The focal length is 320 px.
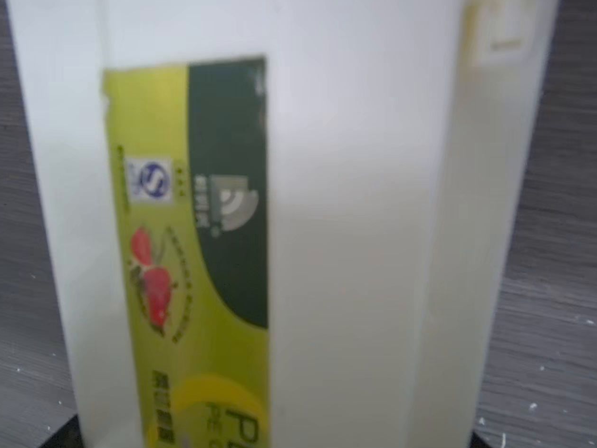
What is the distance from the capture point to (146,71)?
0.161ft

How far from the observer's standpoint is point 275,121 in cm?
5.0

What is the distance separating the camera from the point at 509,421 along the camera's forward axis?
0.481 feet

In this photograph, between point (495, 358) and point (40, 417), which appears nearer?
point (495, 358)

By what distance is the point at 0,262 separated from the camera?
192 mm

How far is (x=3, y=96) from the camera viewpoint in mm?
167

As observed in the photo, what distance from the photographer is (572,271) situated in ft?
0.43

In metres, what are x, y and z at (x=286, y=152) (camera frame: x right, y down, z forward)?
(-0.002, -0.011, 0.051)

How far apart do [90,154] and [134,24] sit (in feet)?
0.07

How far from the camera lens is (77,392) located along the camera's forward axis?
67 millimetres

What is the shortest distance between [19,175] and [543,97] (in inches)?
10.01

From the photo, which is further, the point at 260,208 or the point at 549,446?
the point at 549,446

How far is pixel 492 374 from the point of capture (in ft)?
0.47

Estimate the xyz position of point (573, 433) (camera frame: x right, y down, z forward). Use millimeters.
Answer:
(118, 84, 142)

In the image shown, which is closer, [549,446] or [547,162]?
[547,162]

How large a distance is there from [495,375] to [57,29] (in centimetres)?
18.1
